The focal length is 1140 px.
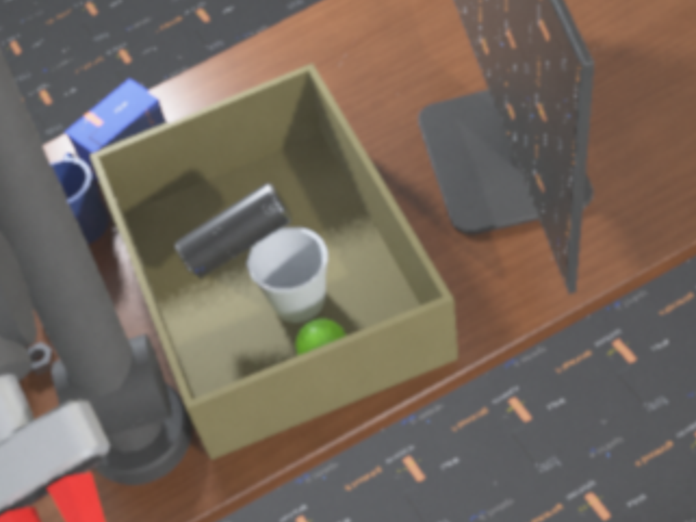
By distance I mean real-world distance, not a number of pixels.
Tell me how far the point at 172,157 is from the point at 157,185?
0.049m

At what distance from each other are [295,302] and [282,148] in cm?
29.2

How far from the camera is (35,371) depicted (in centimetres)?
135.8

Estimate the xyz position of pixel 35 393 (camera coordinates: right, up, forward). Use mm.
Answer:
(-378, -160, 1349)

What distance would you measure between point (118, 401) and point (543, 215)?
502 mm

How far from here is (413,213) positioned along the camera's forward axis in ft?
4.732

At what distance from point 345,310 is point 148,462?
0.981 ft

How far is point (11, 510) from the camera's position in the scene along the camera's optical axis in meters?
0.832

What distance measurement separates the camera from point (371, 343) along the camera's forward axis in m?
1.218

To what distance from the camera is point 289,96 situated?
1.462 metres

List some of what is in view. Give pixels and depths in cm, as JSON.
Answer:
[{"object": "cup", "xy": [291, 269], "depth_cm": 138.3}, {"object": "can", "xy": [233, 232], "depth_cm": 129.7}, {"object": "monitor", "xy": [510, 55], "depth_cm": 126.2}]

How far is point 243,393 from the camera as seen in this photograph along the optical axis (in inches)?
47.00

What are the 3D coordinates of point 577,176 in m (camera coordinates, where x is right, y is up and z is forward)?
(0.208, 0.077, 1.097)

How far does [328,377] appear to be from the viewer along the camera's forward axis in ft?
4.056

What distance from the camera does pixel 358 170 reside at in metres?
1.389
